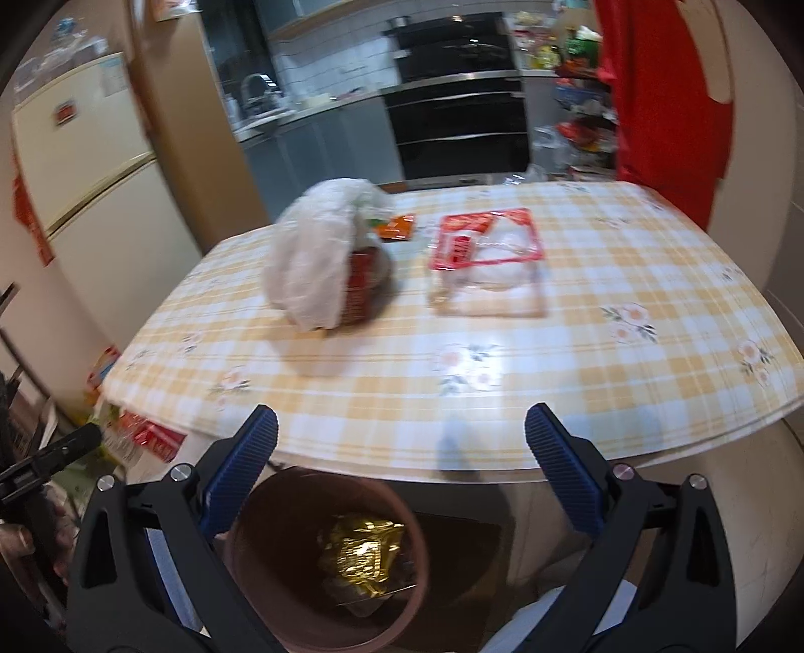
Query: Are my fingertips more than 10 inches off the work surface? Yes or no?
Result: No
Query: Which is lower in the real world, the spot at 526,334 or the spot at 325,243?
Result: Of the spot at 526,334 and the spot at 325,243, the spot at 526,334 is lower.
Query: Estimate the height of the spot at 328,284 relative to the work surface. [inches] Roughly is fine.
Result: The spot at 328,284 is 3 inches above the work surface.
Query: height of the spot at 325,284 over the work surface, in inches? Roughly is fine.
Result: Measured up from the work surface, the spot at 325,284 is at 3 inches.
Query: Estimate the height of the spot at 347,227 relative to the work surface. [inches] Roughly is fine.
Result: The spot at 347,227 is 4 inches above the work surface.
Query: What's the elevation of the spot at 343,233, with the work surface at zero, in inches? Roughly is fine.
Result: Relative to the work surface, the height of the spot at 343,233 is 4 inches.
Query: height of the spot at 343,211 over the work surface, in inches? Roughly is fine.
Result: Measured up from the work surface, the spot at 343,211 is at 5 inches.
